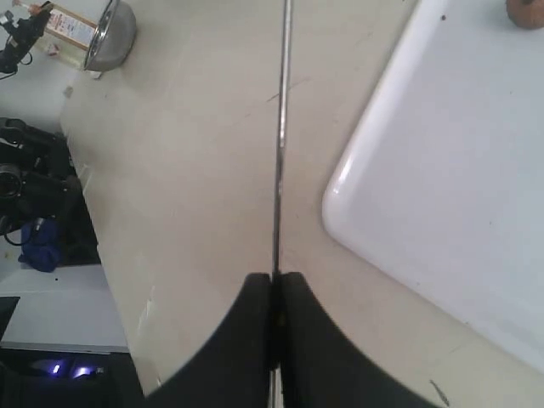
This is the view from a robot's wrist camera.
From the camera, how far is the metal bowl, in cm? Answer: Roughly 112.4 cm
How far does the camera sit from the point at (x=411, y=101), in cm? Answer: Roughly 28.5 cm
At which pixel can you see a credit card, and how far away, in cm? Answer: I don't see the credit card anywhere in the frame.
Let me know the depth of the point at (x=414, y=45). [cm] Answer: Roughly 29.7 cm
